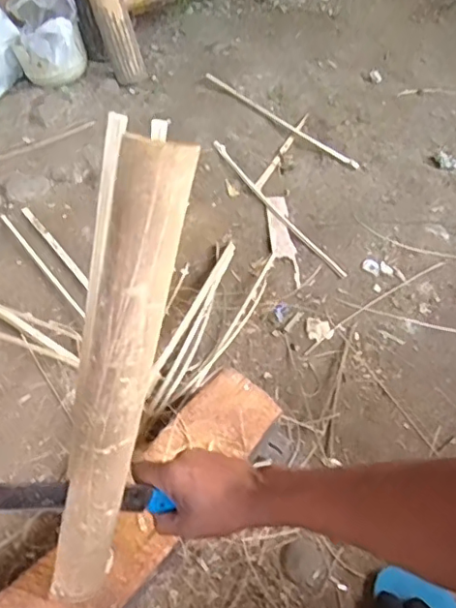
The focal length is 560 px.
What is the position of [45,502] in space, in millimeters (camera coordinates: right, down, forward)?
(-161, 175, 491)

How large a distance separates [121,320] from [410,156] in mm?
1231

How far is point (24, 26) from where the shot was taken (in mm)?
1403

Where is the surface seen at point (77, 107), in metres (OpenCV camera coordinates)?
(-0.374, -0.489, 1.396)

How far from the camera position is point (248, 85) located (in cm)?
151.2

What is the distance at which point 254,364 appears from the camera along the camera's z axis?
942 millimetres

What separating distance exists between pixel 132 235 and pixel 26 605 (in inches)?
16.65

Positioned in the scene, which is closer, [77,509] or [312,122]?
[77,509]

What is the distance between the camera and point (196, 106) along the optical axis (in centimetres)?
144.5

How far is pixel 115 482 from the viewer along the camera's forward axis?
0.483m

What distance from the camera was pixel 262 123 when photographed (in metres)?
1.430

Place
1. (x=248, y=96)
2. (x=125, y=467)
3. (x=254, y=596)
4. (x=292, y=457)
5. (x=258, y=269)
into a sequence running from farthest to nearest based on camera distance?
(x=248, y=96)
(x=258, y=269)
(x=292, y=457)
(x=254, y=596)
(x=125, y=467)

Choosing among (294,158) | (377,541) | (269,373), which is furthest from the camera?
(294,158)

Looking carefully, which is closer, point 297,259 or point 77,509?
point 77,509

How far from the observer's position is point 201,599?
68.9cm

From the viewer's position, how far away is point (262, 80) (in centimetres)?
153.0

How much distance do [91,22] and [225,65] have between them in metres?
0.367

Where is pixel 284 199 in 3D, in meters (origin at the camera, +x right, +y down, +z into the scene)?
(0.122, -0.226, 1.232)

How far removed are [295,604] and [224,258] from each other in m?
0.619

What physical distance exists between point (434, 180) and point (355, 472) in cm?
112.0

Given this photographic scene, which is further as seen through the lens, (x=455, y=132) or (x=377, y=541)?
(x=455, y=132)

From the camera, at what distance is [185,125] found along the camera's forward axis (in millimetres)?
1388

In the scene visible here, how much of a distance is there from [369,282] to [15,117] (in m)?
0.934
